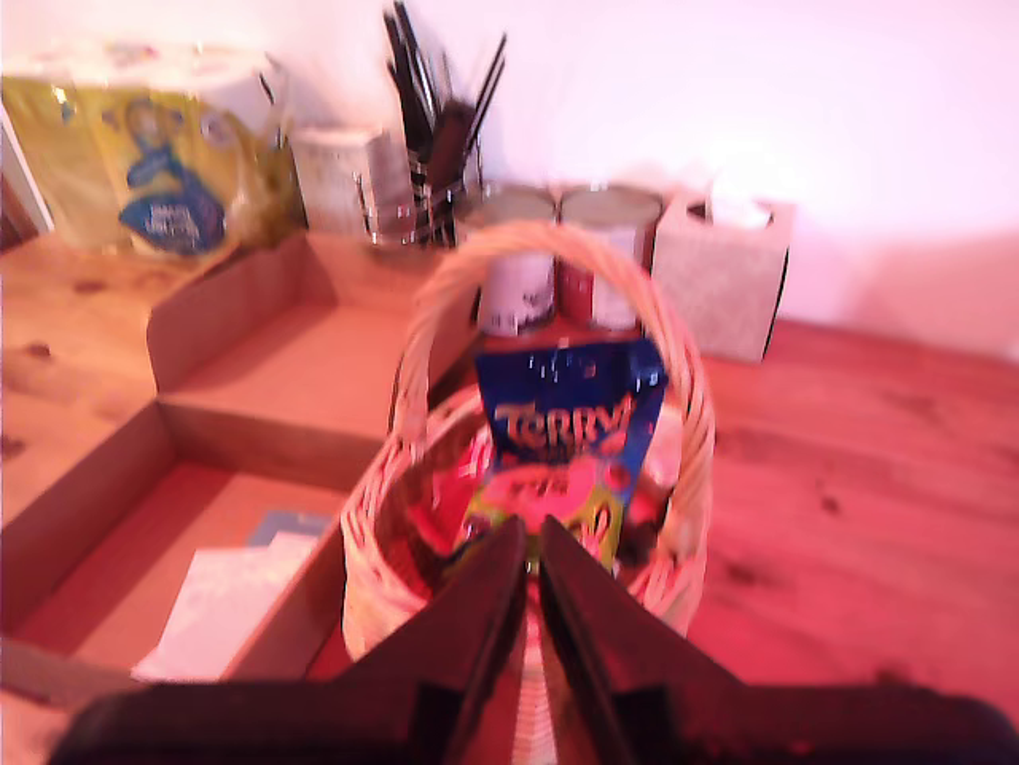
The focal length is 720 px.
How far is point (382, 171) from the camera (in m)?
0.772
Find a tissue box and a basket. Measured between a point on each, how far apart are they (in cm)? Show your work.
Tissue box: pixel (725, 279), depth: about 63.3 cm
Basket: pixel (374, 592), depth: about 31.6 cm
Offset in the image plane: about 30.5 cm
Depth offset = 63.3 - 31.6 = 31.7 cm
Total distance = sqrt(offset in the image plane^2 + depth offset^2) = sqrt(30.5^2 + 31.7^2) = 44.0 cm
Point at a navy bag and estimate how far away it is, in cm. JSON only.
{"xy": [573, 432], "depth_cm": 39.0}
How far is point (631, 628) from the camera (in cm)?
8.9
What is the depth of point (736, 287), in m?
0.633
